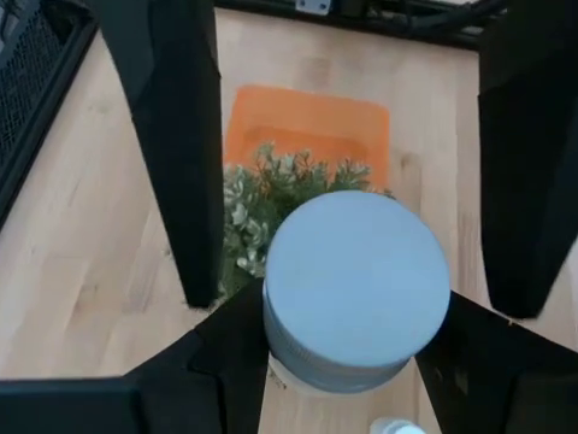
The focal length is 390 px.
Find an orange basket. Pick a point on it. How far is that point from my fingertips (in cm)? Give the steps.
Where the fingertips would meet: at (334, 289), depth ≈ 11.0 cm
Orange basket: at (331, 125), depth ≈ 52.4 cm
Ahead = object depth − fingertip depth = 52.4 − 11.0 = 41.4 cm
Right of the fingertips ≈ 3.5 cm
Down from the fingertips ≈ -14.7 cm
Distance = √(ahead² + right² + down²) = √(41.4² + 3.5² + (-14.7)²) = 44.1 cm
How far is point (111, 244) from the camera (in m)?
0.448
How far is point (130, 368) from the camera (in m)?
0.400
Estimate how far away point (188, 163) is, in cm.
6.1
